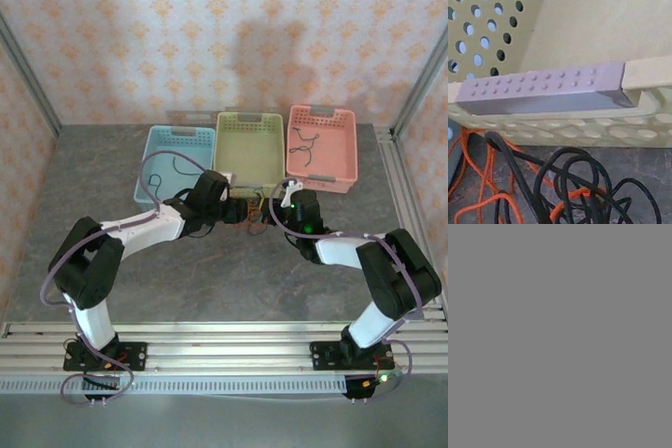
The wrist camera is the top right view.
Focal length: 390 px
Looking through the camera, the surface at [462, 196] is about 26 centimetres away.
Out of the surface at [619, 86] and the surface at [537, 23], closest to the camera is the surface at [619, 86].
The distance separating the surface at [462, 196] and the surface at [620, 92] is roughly 17 centimetres.
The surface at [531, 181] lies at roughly 23 centimetres from the camera.
